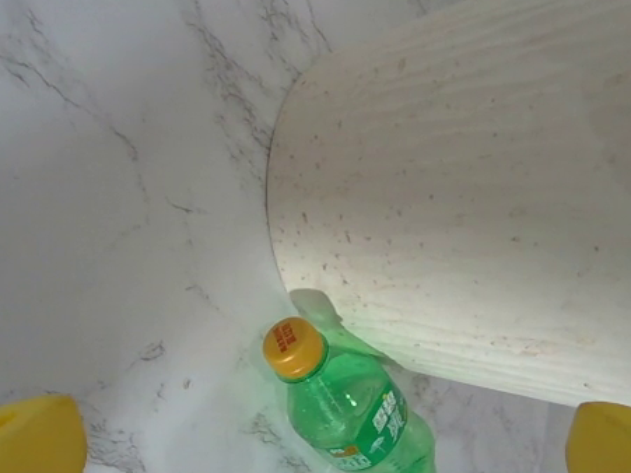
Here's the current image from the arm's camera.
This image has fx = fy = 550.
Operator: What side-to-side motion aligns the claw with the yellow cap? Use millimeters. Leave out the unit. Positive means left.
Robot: 18
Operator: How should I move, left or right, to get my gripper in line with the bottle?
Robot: right
